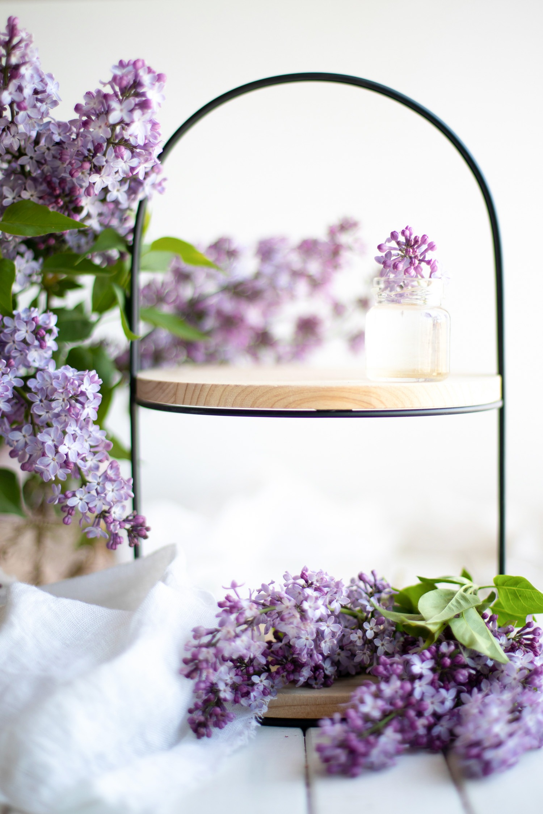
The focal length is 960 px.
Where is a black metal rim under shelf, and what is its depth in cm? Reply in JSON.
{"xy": [315, 411], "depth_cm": 57.4}
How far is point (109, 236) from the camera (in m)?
0.665
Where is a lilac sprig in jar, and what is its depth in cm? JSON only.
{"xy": [408, 314], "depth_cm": 61.1}
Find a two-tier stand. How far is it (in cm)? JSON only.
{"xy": [316, 381], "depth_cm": 62.8}
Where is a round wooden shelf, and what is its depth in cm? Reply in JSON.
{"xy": [309, 391], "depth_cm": 57.2}
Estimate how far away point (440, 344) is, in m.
0.618
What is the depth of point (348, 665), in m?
0.592
